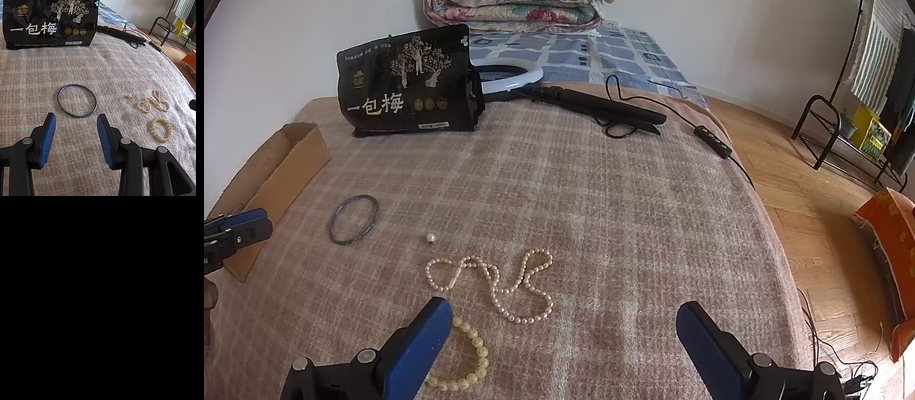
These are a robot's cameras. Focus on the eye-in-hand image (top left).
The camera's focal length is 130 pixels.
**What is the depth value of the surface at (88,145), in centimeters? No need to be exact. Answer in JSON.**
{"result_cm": 18}

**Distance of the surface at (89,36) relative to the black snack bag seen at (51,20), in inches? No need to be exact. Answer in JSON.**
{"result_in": 4}

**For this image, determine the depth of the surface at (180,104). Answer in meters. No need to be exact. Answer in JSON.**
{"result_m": 0.33}

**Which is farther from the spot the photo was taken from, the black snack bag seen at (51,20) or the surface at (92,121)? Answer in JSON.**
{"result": "black snack bag seen at (51,20)"}

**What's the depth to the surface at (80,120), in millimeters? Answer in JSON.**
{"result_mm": 203}

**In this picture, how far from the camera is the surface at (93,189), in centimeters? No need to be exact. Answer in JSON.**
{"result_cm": 14}

